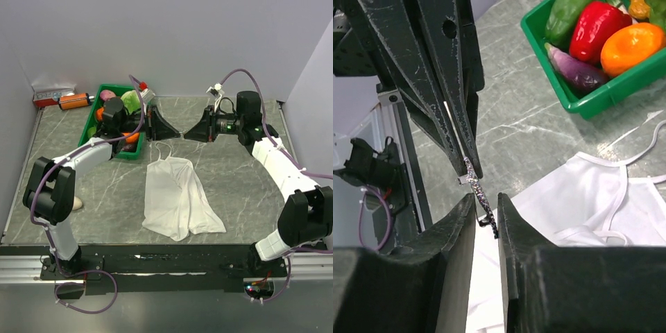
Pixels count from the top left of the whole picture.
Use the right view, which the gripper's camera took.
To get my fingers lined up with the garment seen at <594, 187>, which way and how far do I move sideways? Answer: right 5.7 inches
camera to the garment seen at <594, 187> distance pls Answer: approximately 15.1 inches
